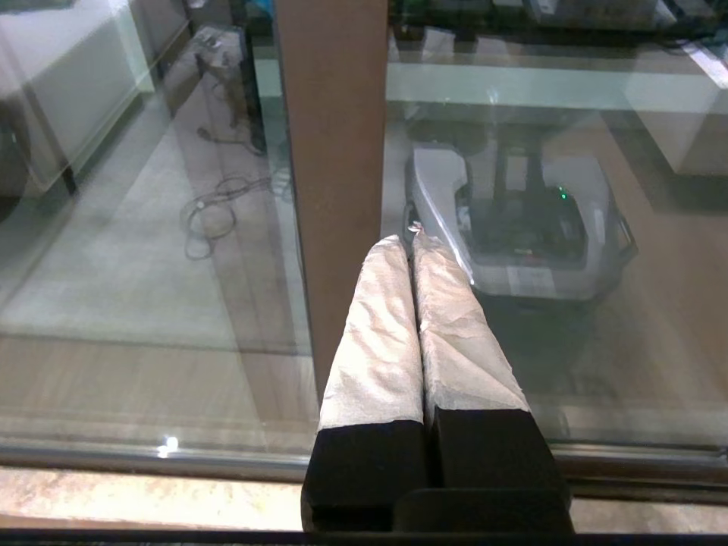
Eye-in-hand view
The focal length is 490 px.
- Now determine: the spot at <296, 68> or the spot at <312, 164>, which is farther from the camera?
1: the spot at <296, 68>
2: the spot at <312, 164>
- 2
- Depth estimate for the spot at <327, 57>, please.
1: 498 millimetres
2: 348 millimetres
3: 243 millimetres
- 2
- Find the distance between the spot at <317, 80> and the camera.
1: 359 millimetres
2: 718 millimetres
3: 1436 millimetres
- 1
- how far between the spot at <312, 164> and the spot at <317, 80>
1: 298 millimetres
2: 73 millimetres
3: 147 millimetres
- 2
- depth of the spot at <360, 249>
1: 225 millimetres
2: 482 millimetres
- 2
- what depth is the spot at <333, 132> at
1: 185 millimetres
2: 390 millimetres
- 2
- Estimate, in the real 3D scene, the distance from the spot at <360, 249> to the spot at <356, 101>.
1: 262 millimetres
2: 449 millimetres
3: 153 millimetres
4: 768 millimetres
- 3
